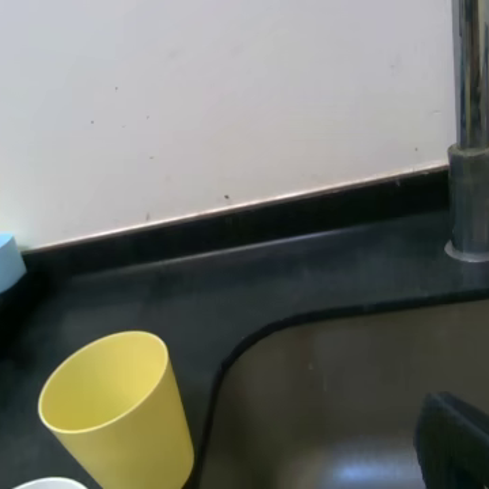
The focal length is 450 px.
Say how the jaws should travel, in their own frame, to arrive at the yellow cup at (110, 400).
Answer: left 6.0 cm, then down 14.2 cm, then forward 13.2 cm
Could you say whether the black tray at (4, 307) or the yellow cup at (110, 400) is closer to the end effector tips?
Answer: yellow cup
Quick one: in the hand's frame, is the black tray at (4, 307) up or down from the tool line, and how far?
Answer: down 20.8 cm
